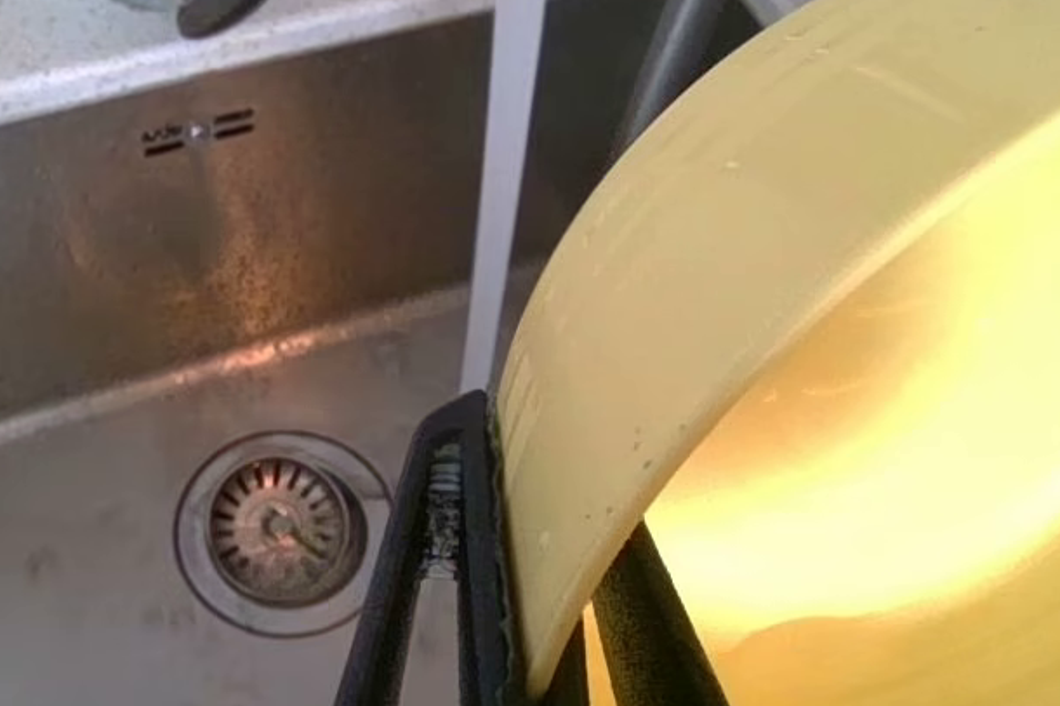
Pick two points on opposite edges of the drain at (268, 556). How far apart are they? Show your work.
Physical span ≈ 10.9 cm
Edges: (247, 628), (305, 433)
Span in the image = √((305 − 247)² + (628 − 433)²) = 203 px
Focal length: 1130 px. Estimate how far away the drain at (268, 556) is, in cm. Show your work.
Depth = focal length × physical span / span in the image = 1130 × 10.9 / 203 = 60.7 cm
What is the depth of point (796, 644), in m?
0.174
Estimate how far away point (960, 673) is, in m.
0.167
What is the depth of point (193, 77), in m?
0.445
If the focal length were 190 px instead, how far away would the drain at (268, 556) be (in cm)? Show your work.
Depth = focal length × physical span / span in the image = 190 × 10.9 / 203 = 10.2 cm
